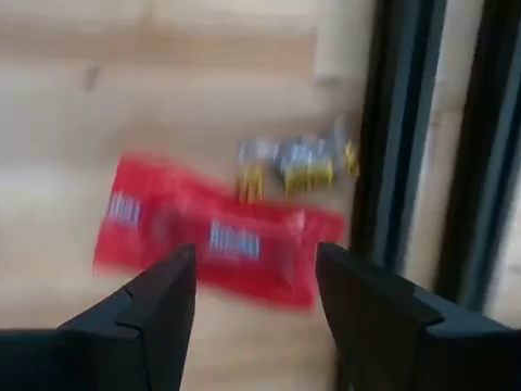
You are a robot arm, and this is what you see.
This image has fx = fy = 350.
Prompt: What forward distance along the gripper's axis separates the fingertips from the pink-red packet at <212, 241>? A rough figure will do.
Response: 5 cm ahead.

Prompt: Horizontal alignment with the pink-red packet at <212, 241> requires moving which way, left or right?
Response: I'd say left.

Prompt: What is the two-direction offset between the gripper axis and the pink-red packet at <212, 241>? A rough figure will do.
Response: It's 2 cm to the left and 2 cm down.

